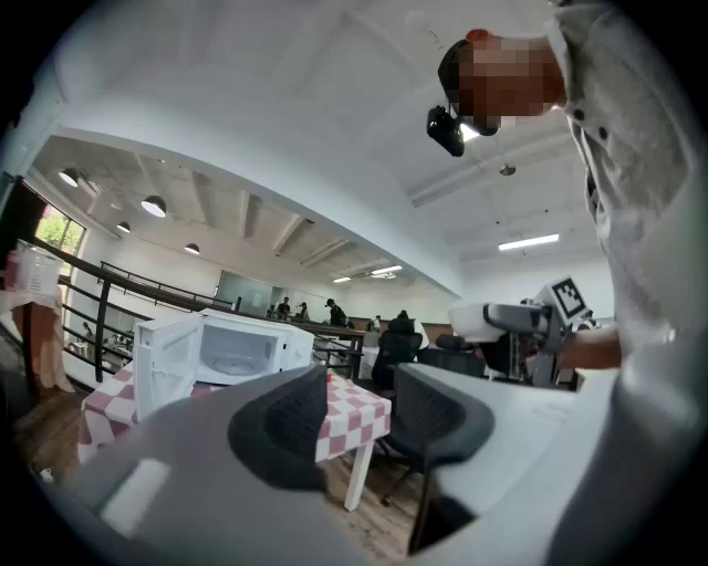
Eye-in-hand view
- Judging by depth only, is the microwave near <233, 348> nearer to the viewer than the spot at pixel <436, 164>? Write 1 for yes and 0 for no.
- 1
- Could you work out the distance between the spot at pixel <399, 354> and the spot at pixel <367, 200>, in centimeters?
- 221 cm
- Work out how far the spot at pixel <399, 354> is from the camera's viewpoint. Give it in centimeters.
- 169 cm
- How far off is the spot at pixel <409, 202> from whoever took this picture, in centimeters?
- 316 cm
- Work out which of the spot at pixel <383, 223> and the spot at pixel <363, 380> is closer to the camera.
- the spot at pixel <363, 380>
